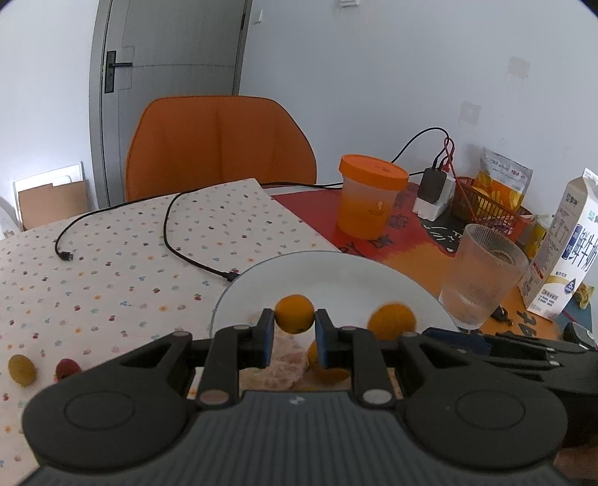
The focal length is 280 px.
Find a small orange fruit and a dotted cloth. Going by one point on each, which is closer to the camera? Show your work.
Small orange fruit: pixel (293, 311), depth: about 15.1 cm
Dotted cloth: pixel (125, 292), depth: about 23.1 cm
Compare the depths: 15.1 < 23.1
Closer: small orange fruit
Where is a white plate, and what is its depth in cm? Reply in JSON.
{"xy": [350, 286], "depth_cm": 26.6}
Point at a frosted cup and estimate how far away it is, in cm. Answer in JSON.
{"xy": [489, 264], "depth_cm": 21.5}
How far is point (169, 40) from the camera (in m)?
1.018
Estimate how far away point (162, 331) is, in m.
0.205
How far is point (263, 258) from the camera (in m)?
0.315
